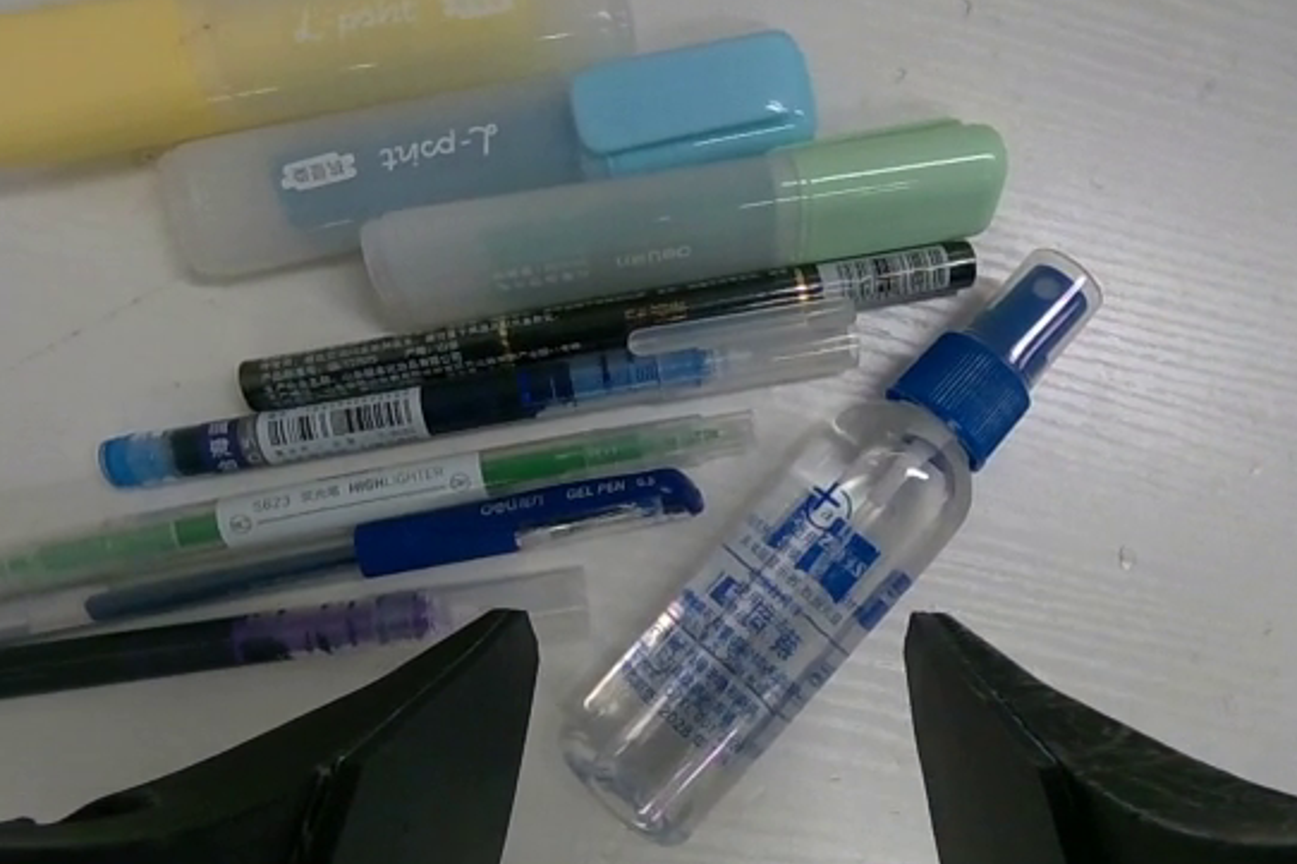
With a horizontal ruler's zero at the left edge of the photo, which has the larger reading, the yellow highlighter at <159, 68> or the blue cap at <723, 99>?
The blue cap.
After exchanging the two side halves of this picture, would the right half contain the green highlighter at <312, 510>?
Yes.
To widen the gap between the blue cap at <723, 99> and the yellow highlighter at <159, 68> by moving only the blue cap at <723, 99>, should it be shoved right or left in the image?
Right.
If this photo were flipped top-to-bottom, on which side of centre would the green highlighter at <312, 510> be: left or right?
Left.
